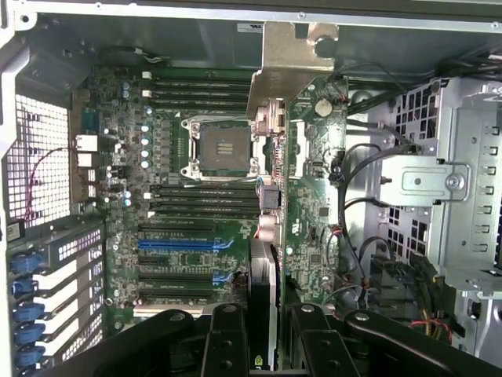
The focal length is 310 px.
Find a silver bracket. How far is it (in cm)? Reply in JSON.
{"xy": [413, 181], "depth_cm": 29.2}
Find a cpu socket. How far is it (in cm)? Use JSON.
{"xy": [225, 152], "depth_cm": 36.1}
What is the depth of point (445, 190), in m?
0.293
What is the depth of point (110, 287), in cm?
37.7
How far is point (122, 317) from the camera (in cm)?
38.0
